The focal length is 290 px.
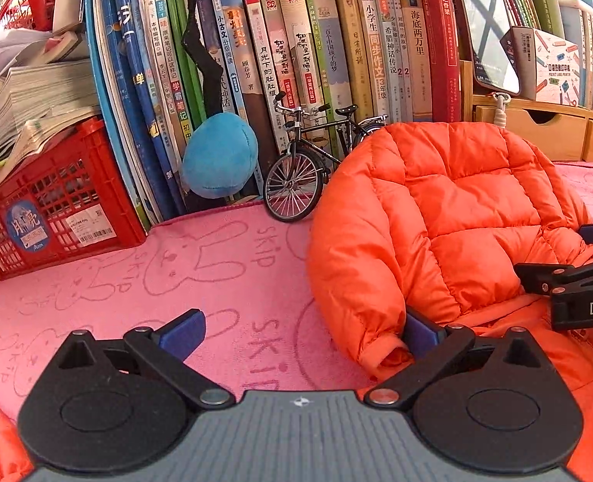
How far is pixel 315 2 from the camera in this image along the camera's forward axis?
0.22 metres

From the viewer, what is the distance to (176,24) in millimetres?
190

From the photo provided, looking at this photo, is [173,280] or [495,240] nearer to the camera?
[495,240]

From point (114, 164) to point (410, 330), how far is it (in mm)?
275

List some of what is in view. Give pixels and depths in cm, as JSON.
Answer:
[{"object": "bare pink towel", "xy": [155, 270], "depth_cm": 22.8}, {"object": "blue plush ball", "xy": [221, 158], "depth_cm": 22.2}, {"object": "red crate", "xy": [58, 200], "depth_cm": 23.4}, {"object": "model bicycle", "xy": [314, 162], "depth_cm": 23.8}]

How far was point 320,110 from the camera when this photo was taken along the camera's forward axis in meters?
0.26

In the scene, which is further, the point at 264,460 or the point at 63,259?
the point at 63,259

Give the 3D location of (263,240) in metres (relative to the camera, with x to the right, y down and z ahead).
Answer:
(-0.027, -0.001, 0.236)

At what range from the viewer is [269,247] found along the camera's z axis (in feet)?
0.74

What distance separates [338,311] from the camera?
12.2 cm

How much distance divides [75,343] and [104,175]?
0.21 meters

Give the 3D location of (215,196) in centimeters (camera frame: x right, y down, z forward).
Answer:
(-7.0, -3.9, 24.1)

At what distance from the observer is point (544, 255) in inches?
5.51

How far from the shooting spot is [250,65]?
0.771 ft

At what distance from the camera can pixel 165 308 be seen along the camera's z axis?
19.0 centimetres

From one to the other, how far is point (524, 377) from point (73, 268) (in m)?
0.38

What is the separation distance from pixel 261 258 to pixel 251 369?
94 mm

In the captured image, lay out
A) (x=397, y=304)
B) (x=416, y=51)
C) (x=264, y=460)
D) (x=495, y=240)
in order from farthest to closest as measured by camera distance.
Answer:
(x=416, y=51) > (x=495, y=240) > (x=397, y=304) > (x=264, y=460)
